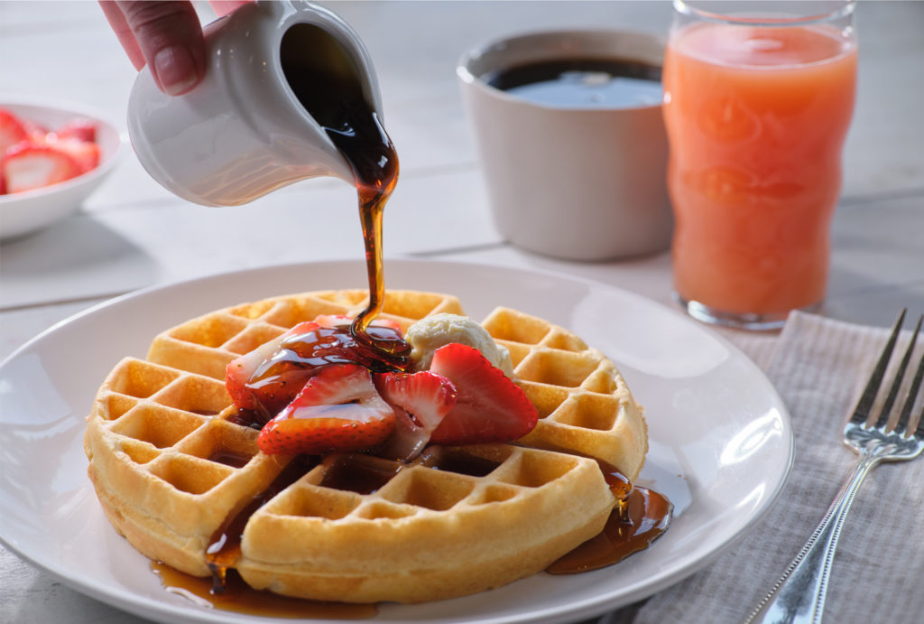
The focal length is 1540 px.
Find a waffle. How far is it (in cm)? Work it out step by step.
Location: (356, 498)
Edge pixels: (88, 457), (633, 470)
Size in pixels = sqrt((633 - 88)^2 + (470 - 457)^2) = 545 px
Actual size ≈ 16.7 cm
Distance from the camera = focal length * actual size / size in pixels = 1540 * 16.7 / 545 = 47.2 cm
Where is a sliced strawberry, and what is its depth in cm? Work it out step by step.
Location: (331, 415)
Edge pixels: (257, 441), (381, 397)
Size in pixels = sqrt((381 - 257)^2 + (441 - 397)^2) = 132 px
Actual size ≈ 4.0 cm
Distance from the camera = focal length * actual size / size in pixels = 1540 * 4.0 / 132 = 46.7 cm
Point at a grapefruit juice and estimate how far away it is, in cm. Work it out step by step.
Location: (755, 163)
Edge pixels: (743, 324), (763, 28)
Size in pixels = sqrt((763 - 743)^2 + (324 - 28)^2) = 297 px
Actual size ≈ 11.8 cm
Distance from the camera = focal length * actual size / size in pixels = 1540 * 11.8 / 297 = 61.2 cm
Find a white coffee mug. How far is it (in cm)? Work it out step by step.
Location: (571, 153)
Edge pixels: (504, 40), (628, 255)
Size in pixels = sqrt((628 - 504)^2 + (255 - 40)^2) = 248 px
Actual size ≈ 10.8 cm
Distance from the camera = focal length * actual size / size in pixels = 1540 * 10.8 / 248 = 67.1 cm
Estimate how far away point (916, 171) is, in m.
0.78
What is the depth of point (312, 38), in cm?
48.9
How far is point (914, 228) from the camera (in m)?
0.72
